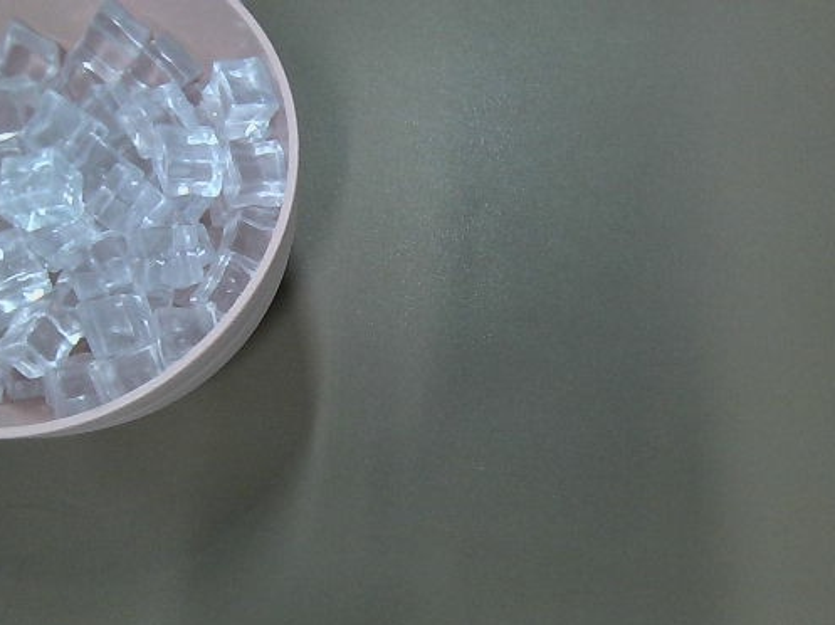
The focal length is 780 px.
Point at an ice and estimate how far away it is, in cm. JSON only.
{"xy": [39, 192], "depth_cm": 30.3}
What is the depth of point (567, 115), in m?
0.38
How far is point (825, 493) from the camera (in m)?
0.34
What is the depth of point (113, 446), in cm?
35.6
